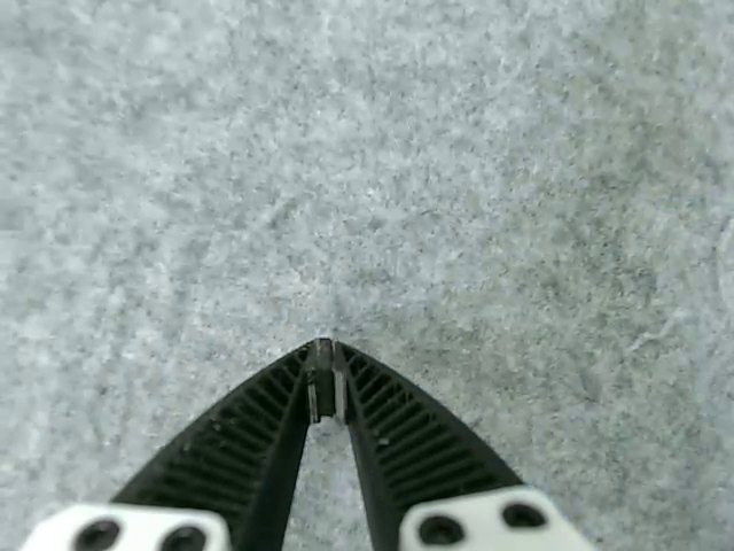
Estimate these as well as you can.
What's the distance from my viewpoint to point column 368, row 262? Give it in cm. ~13.3cm
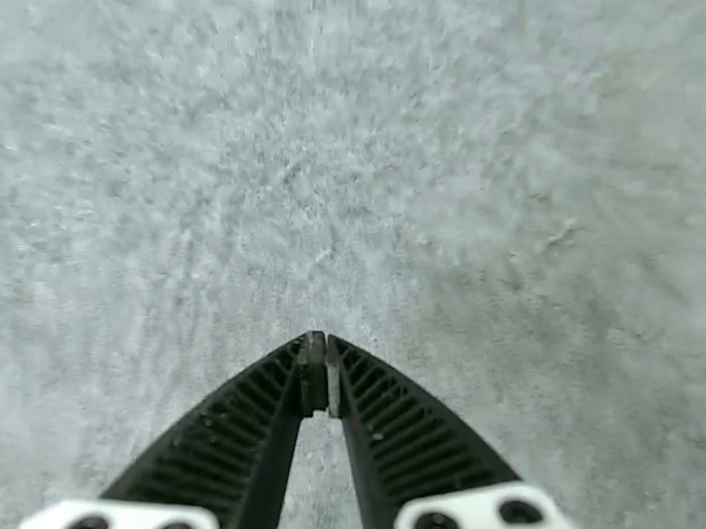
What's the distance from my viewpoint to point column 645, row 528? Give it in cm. ~20.5cm
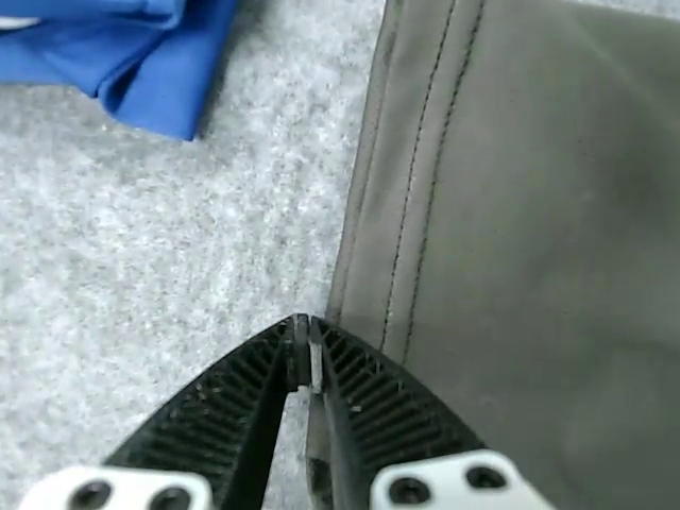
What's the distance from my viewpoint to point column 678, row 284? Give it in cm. ~12.1cm
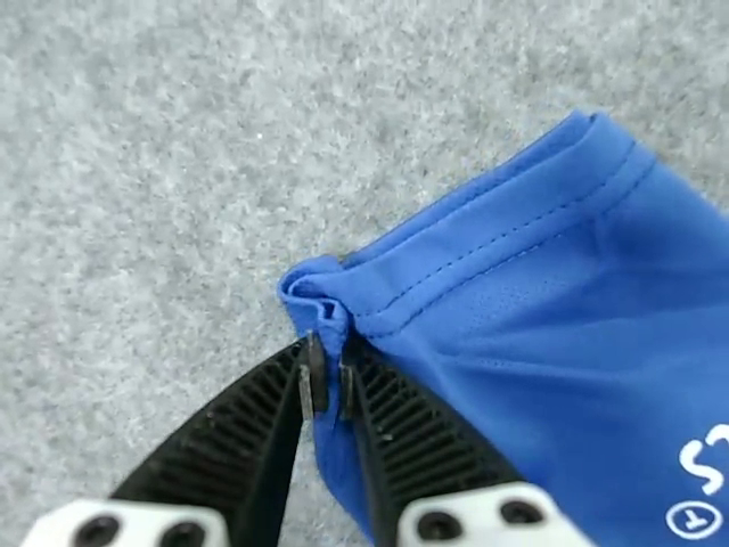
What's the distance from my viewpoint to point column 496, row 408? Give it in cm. ~12.9cm
